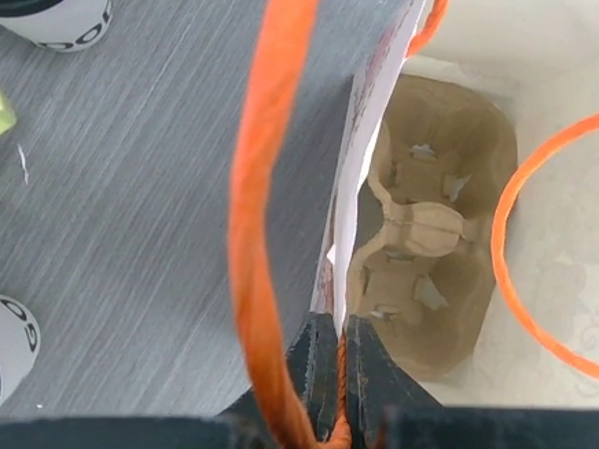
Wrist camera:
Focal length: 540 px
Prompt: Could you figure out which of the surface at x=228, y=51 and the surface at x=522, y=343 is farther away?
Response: surface at x=228, y=51

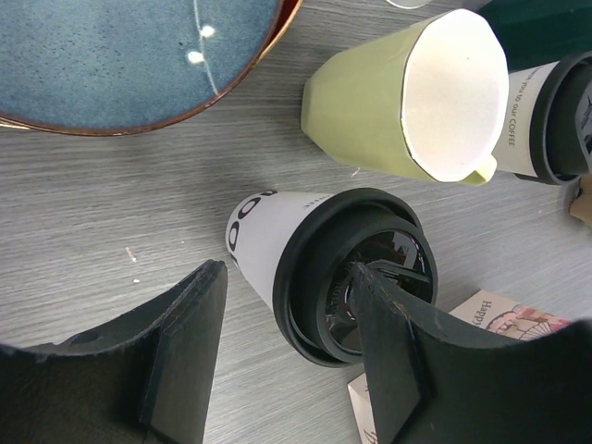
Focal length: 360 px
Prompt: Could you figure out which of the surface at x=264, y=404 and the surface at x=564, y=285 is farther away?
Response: surface at x=564, y=285

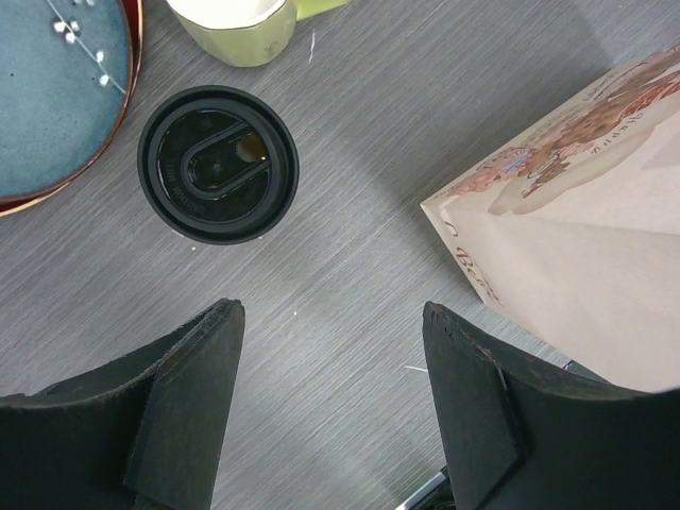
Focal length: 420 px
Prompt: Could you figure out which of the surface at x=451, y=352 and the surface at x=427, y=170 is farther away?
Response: surface at x=427, y=170

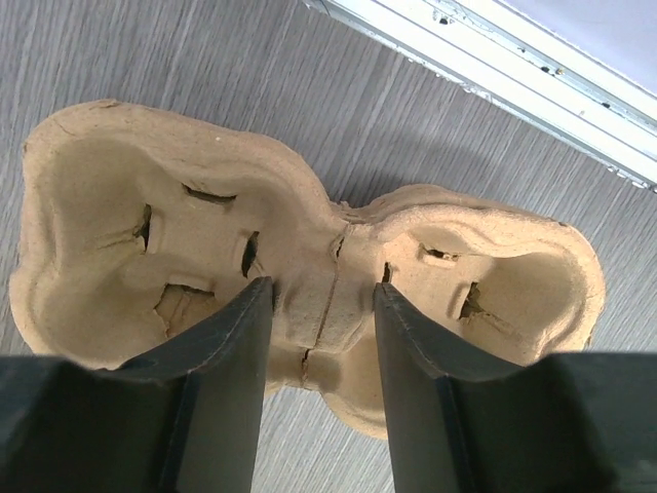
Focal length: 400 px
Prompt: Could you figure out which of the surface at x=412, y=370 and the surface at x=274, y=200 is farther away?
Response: surface at x=274, y=200

